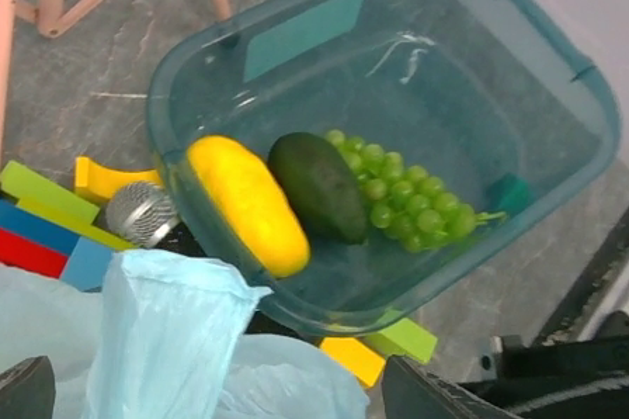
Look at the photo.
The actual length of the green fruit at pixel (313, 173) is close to 10 cm.
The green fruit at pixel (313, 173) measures 5 cm across.
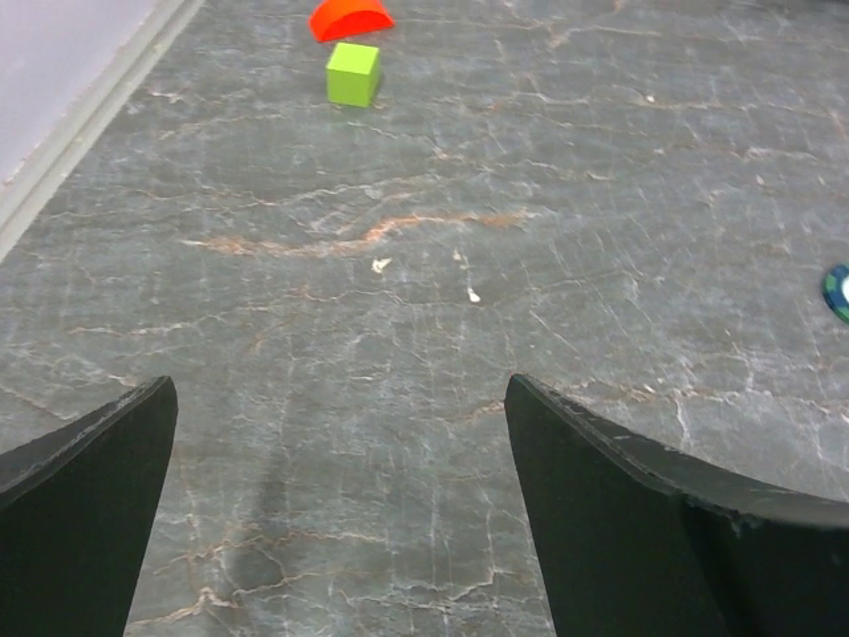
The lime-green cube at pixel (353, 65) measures 3 cm across.
